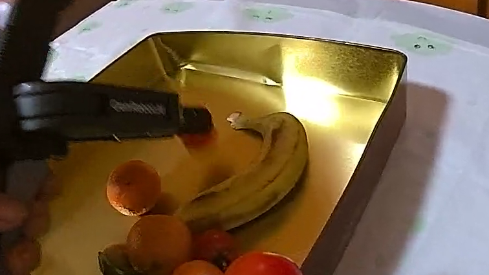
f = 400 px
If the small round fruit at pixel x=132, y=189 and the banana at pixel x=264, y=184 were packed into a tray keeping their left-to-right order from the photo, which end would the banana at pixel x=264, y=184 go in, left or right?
right

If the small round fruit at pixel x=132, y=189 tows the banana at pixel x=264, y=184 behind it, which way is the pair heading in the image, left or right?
left

